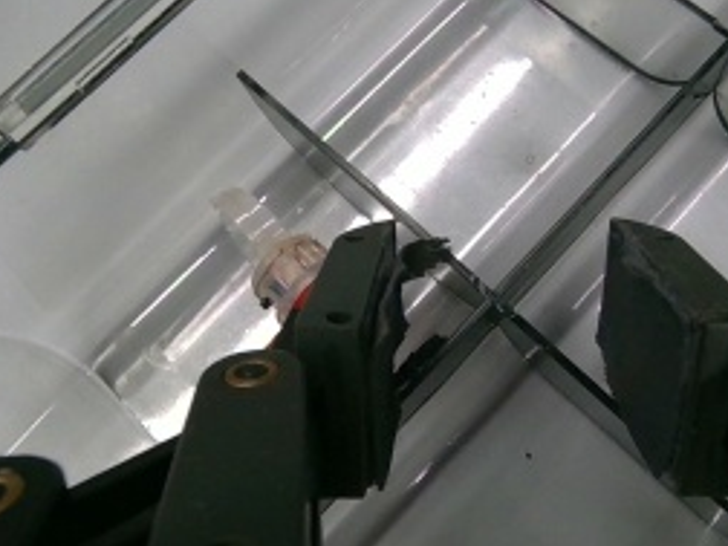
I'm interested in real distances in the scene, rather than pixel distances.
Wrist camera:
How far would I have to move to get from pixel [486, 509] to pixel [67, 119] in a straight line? 121 mm
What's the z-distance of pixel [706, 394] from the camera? 66 mm
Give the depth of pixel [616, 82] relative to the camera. 123 mm
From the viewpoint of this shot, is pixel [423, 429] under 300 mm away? Yes
